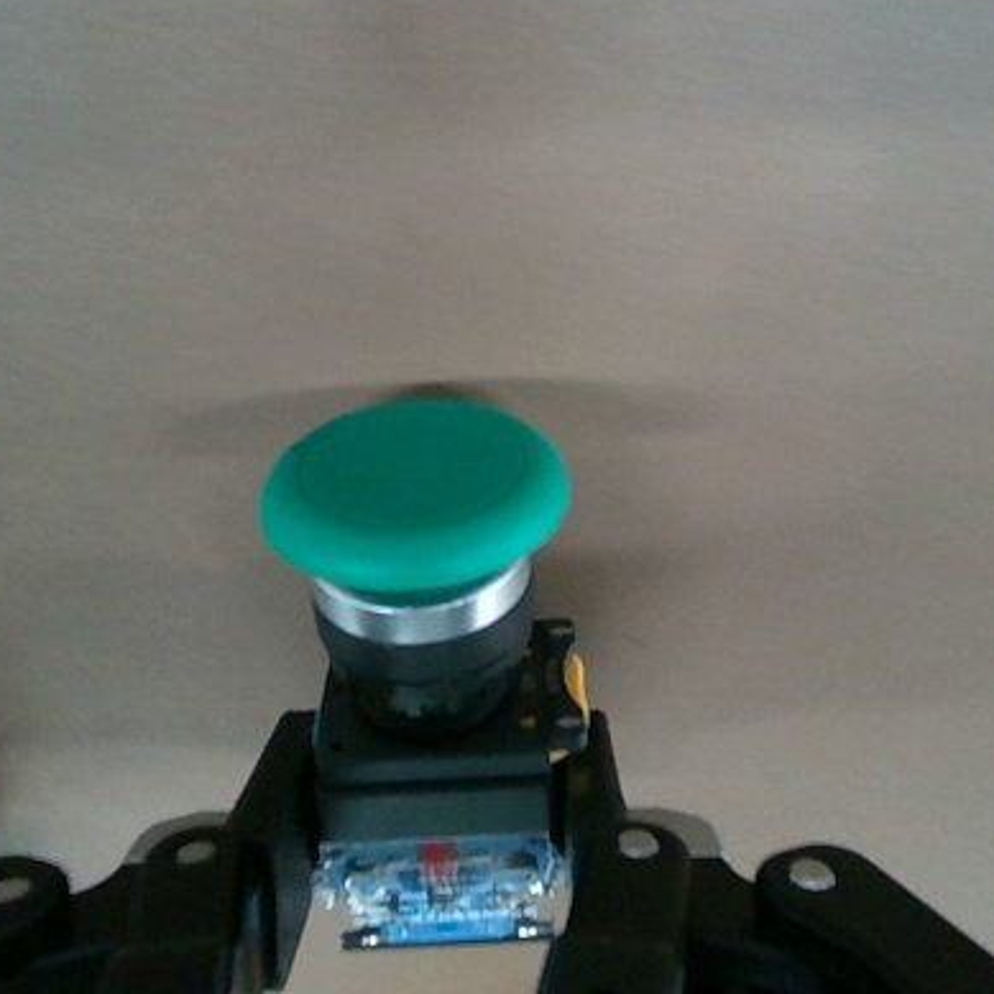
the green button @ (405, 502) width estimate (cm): 4
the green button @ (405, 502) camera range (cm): 12
